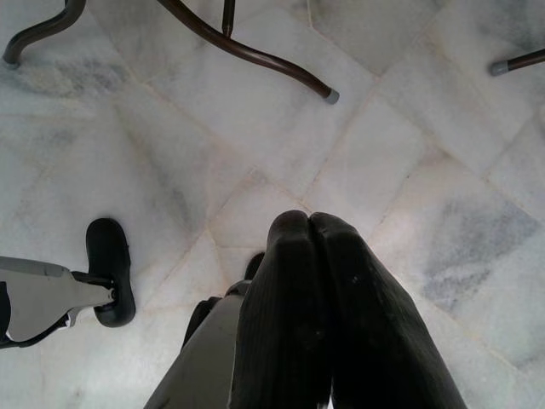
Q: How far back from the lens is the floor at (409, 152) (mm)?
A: Approx. 658mm
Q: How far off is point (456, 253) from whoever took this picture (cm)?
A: Approx. 64.7cm
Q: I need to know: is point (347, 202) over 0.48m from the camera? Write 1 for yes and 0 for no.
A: 1
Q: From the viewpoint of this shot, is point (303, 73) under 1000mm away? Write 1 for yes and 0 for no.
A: 1
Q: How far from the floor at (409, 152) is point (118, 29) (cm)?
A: Approx. 61.4cm
